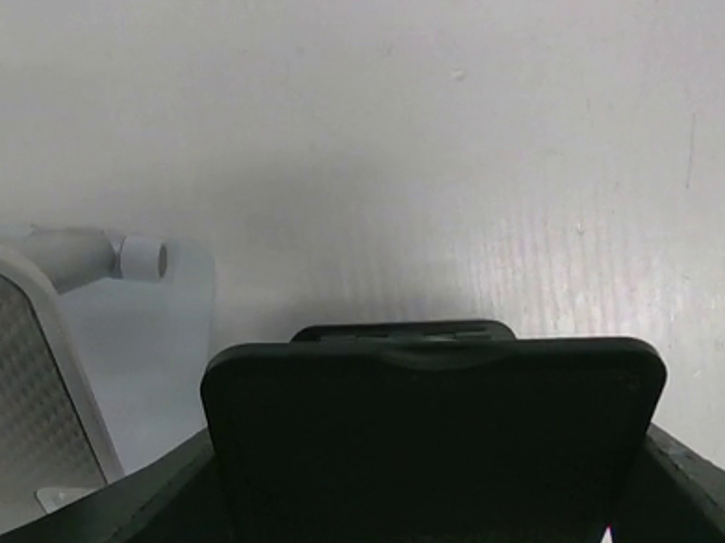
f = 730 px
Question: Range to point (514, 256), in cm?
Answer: 23

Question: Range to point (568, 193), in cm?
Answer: 23

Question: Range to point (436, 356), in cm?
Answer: 11

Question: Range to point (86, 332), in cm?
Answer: 23

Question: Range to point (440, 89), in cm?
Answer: 23

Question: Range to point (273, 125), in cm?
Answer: 23

